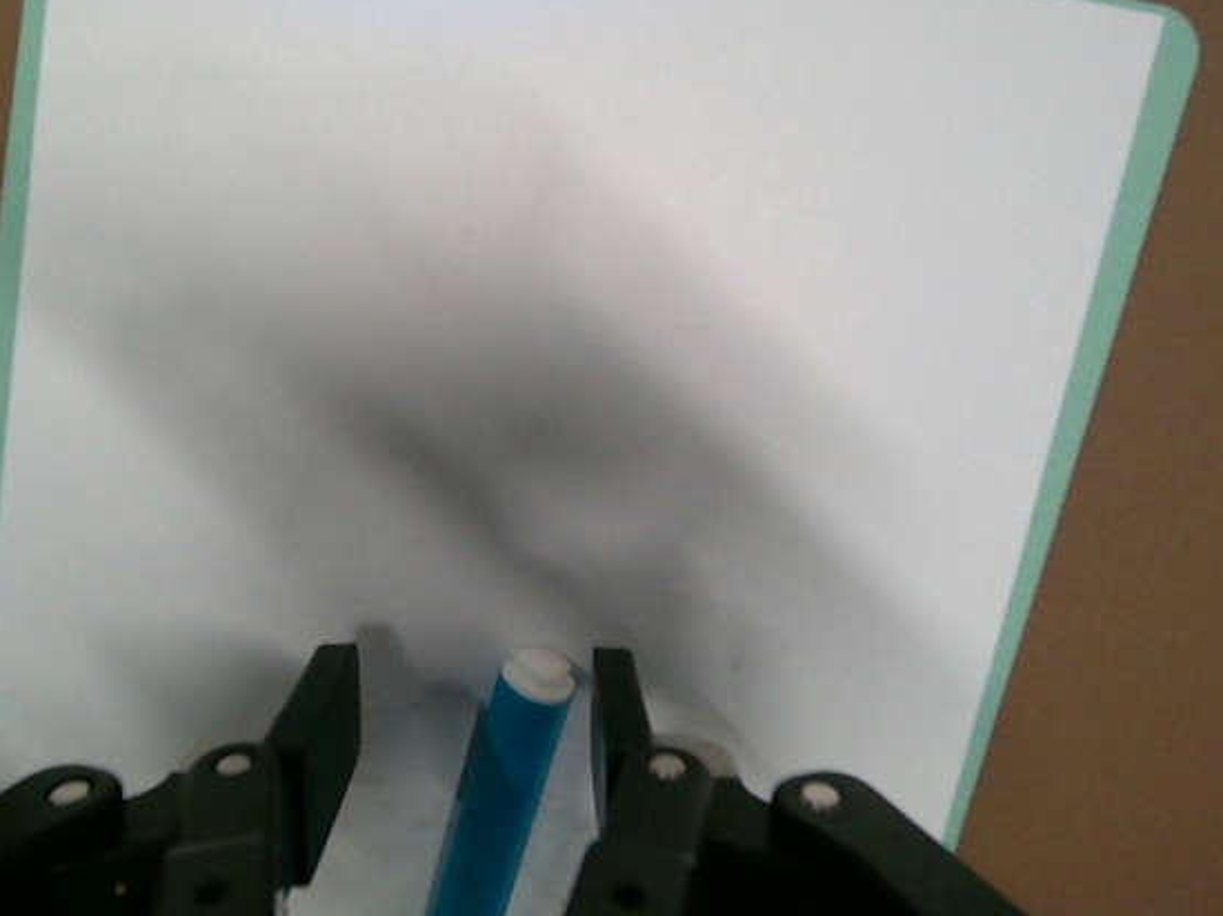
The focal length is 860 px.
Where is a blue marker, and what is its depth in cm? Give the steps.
Location: (499, 797)
Edge pixels: (463, 775), (542, 800)
Span in the image = sqrt((542 - 463)^2 + (800 - 775)^2) = 83 px
True span: about 1.7 cm
Distance = focal length * true span / span in the image = 860 * 1.7 / 83 = 17.6 cm
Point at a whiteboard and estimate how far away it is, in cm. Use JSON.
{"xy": [554, 250], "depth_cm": 17.0}
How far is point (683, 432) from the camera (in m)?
0.175
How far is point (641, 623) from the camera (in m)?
0.180
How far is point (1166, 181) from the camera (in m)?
0.169
